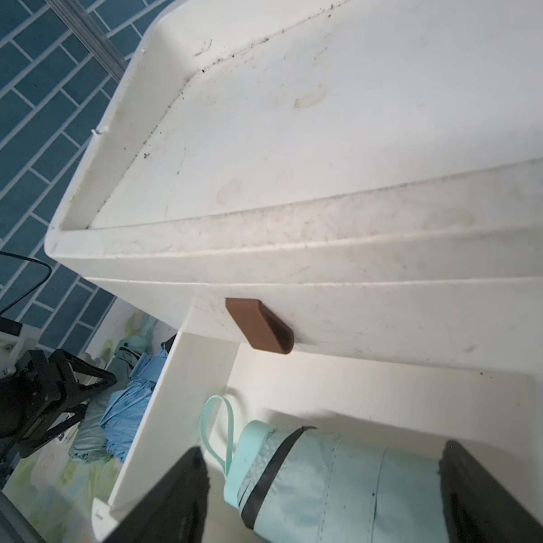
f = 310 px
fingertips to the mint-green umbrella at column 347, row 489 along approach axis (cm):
4.4
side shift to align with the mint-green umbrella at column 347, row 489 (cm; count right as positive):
1.8
